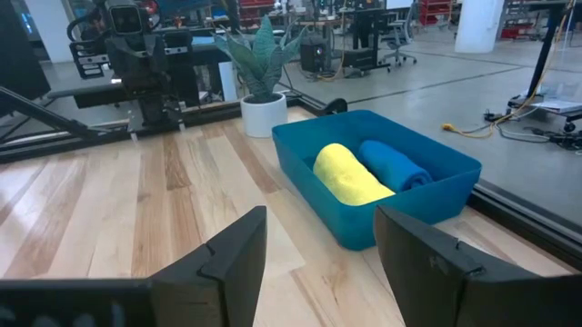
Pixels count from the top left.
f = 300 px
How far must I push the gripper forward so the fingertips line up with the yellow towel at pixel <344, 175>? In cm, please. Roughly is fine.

Approx. 26 cm

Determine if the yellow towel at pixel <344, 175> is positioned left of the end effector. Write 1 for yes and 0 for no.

0

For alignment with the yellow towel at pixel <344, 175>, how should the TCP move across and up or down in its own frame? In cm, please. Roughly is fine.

Right 6 cm, down 9 cm

